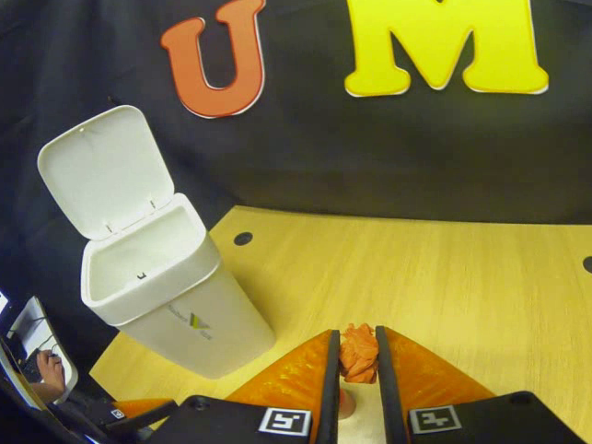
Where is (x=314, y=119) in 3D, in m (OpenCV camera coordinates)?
(0.031, -0.234, 0.566)

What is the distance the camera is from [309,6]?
410 millimetres

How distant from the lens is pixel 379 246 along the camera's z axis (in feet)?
2.074

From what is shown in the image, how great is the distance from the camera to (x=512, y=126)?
388mm

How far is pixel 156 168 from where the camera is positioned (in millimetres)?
450

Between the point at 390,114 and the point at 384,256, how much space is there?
330mm

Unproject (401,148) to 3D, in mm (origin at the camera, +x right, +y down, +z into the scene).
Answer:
(200, -160, 526)

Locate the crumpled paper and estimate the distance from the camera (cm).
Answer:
[358, 352], 12.1 cm

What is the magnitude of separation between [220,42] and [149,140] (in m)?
0.327

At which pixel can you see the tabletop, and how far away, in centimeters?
(504, 300), 41.5 centimeters

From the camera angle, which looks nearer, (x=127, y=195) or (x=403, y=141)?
(x=127, y=195)

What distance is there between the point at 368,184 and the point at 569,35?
0.544m

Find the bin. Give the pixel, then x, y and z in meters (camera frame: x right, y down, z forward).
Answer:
(164, 291), at (-0.159, 0.093, 0.319)

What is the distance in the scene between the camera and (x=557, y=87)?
0.296 m

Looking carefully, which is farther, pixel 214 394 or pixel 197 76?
pixel 197 76

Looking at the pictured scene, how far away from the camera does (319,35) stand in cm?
44.1

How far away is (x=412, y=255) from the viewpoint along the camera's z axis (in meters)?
0.580

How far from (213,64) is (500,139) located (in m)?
0.641

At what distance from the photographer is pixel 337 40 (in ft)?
1.420

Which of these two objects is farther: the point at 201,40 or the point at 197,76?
the point at 197,76
